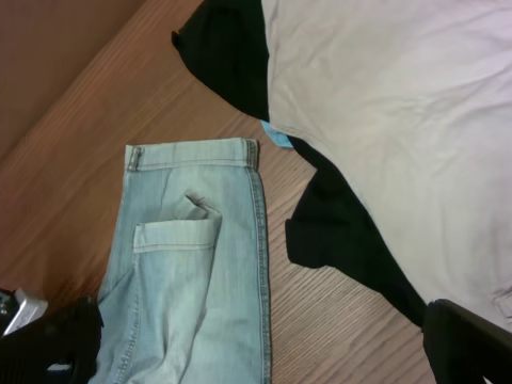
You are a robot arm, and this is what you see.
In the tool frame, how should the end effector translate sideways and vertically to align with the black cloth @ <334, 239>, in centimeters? Right: 7.1 centimetres / down: 11.7 centimetres.
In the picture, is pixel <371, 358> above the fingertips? No.
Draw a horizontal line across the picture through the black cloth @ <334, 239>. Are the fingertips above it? No.
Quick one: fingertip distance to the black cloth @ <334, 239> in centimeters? 26.2 centimetres.
